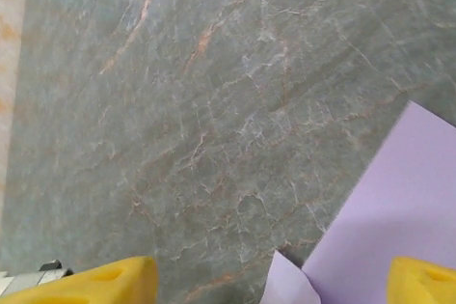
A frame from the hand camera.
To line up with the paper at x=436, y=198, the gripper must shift right.
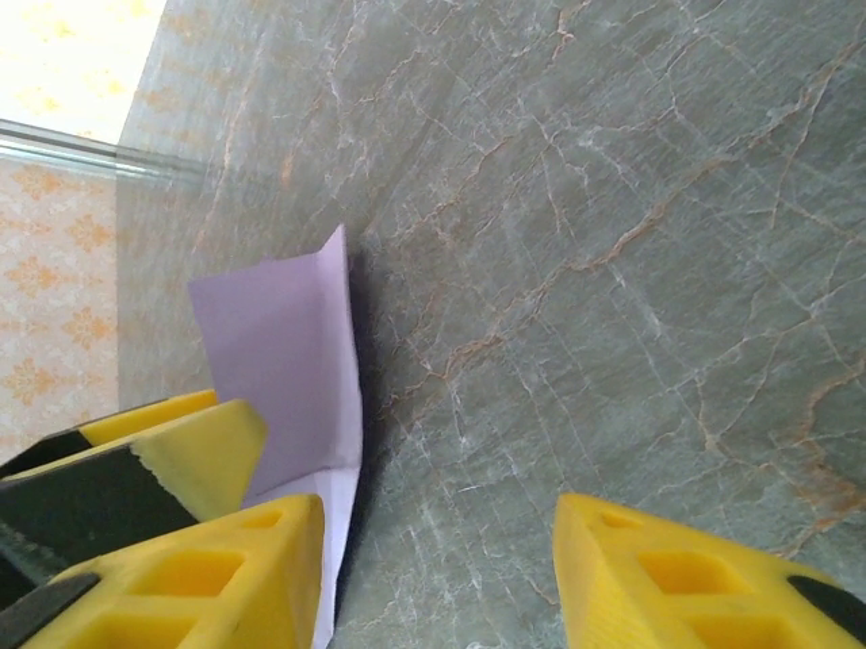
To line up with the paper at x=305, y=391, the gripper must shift left.
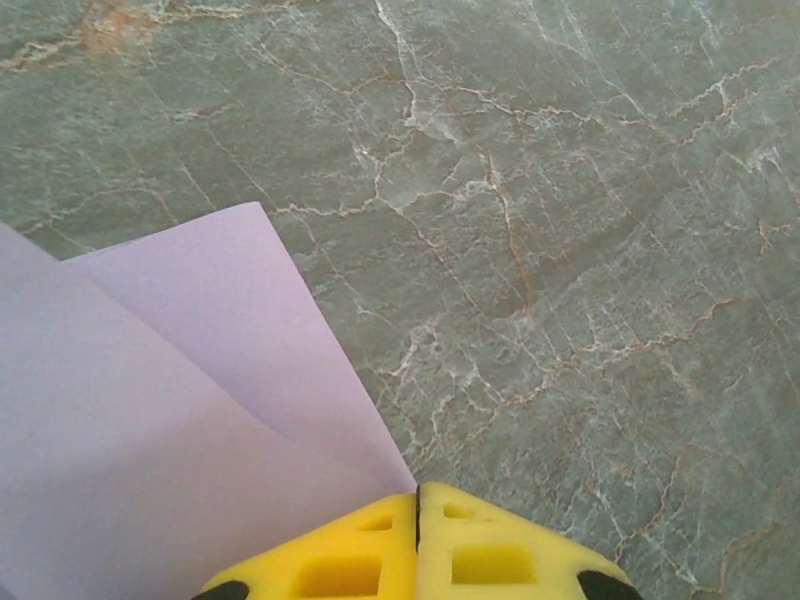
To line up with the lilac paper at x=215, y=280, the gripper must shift left.
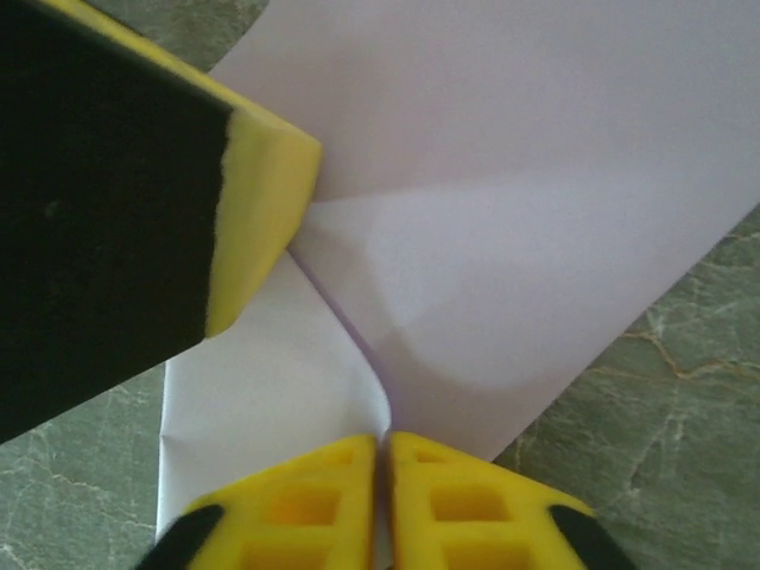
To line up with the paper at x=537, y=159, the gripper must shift right.
